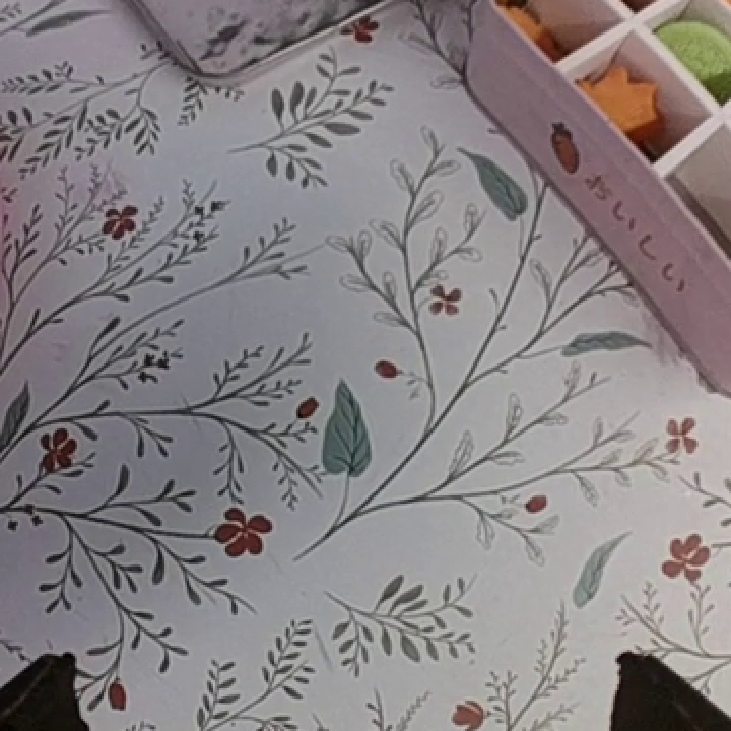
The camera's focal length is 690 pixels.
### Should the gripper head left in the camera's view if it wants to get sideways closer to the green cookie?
no

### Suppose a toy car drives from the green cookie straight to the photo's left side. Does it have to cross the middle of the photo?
yes

